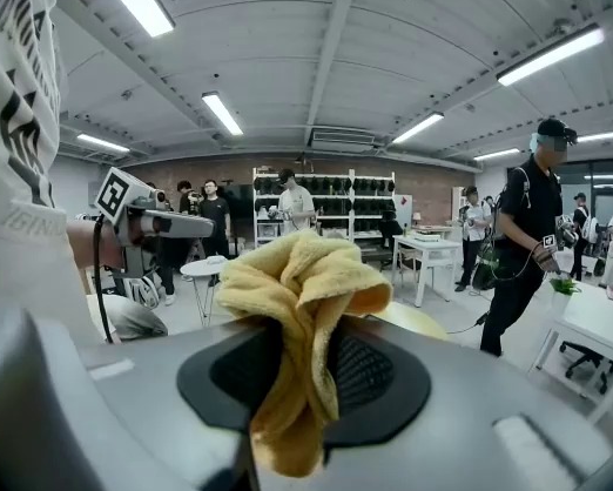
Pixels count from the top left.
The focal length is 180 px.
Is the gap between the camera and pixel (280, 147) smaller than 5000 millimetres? Yes
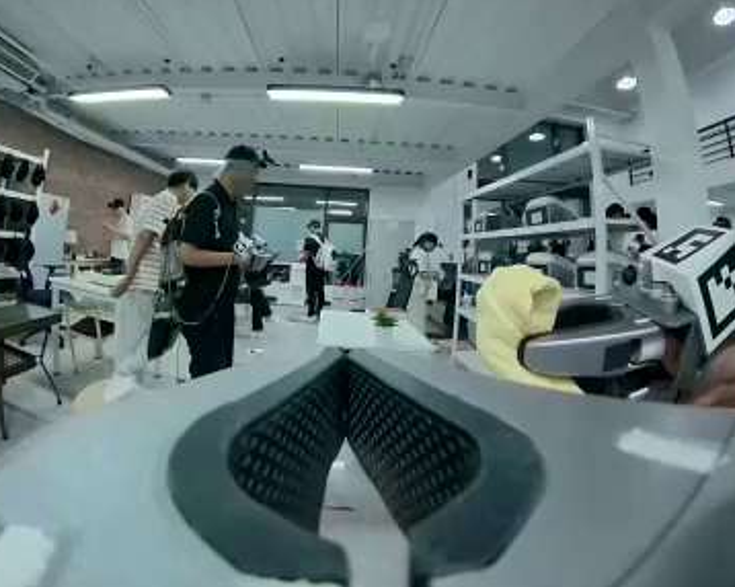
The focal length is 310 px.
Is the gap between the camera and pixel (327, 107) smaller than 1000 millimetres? No
